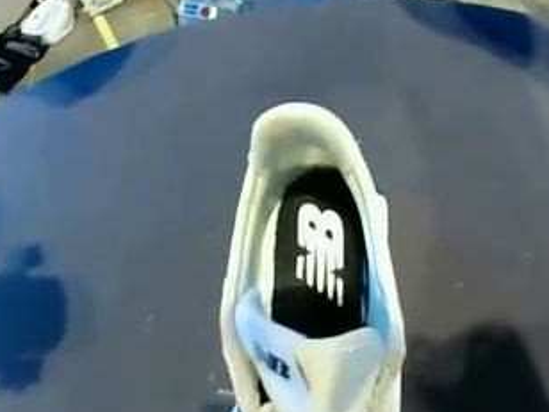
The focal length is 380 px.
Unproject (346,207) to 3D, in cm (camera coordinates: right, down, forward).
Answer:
(4.1, 0.0, 21.5)

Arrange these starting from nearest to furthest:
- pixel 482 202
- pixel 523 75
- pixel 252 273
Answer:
pixel 252 273
pixel 482 202
pixel 523 75

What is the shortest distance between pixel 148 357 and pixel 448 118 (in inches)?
11.89

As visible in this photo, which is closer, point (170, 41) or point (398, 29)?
point (398, 29)

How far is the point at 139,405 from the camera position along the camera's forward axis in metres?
0.241

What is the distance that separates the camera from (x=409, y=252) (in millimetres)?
249

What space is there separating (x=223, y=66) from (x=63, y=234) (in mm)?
213

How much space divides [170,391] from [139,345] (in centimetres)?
4.3

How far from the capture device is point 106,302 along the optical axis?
0.277 m

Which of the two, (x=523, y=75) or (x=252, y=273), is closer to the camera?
(x=252, y=273)

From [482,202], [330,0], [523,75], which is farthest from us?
[330,0]

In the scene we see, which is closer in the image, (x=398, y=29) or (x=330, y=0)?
(x=398, y=29)

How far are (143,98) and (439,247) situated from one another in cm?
29.6

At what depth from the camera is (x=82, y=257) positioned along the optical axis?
0.297 metres

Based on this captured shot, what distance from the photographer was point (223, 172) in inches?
11.75

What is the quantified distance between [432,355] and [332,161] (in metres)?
0.146

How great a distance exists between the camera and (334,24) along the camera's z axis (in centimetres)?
34.2

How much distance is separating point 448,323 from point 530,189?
131 millimetres

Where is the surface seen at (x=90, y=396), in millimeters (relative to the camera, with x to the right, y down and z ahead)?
(-154, 145, 251)

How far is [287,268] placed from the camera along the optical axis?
212 mm

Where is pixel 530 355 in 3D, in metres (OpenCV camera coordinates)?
(0.182, 0.094, 0.206)

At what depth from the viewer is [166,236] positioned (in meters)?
0.287

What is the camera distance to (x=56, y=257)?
0.304 meters
